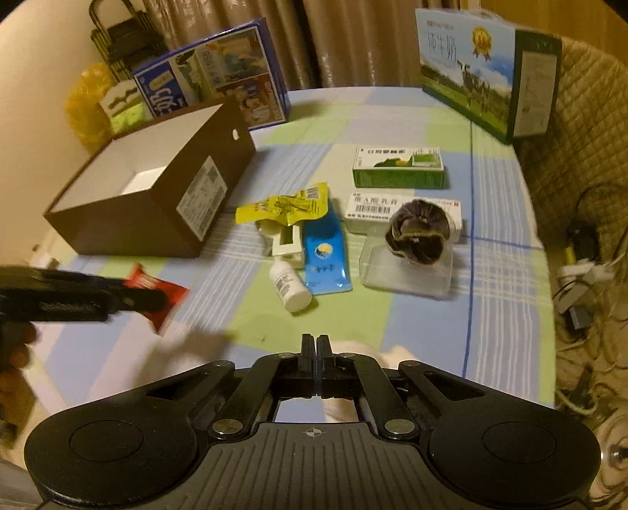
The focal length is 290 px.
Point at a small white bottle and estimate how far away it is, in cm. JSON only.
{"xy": [295, 296], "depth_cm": 26.7}
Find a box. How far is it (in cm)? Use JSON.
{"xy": [151, 195], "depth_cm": 27.6}
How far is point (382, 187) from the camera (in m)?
0.366
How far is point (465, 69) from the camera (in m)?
0.370
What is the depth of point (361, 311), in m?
0.269
